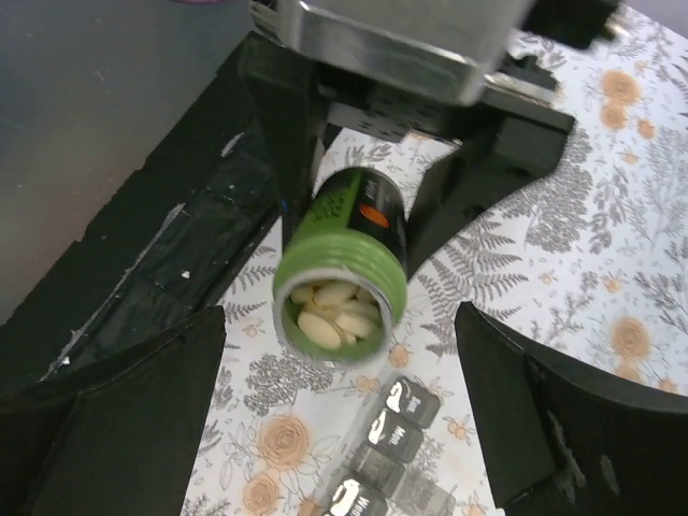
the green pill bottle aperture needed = 4.5 cm
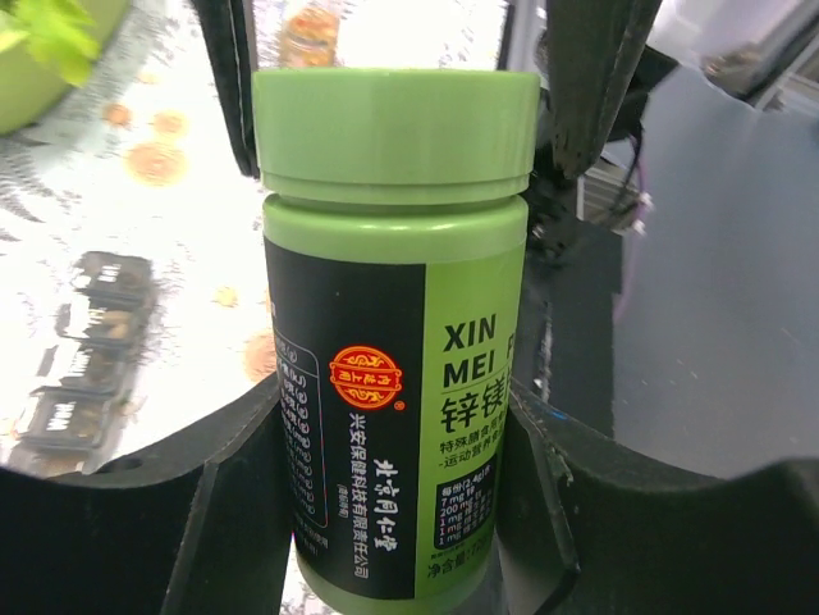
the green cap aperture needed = 1.7 cm
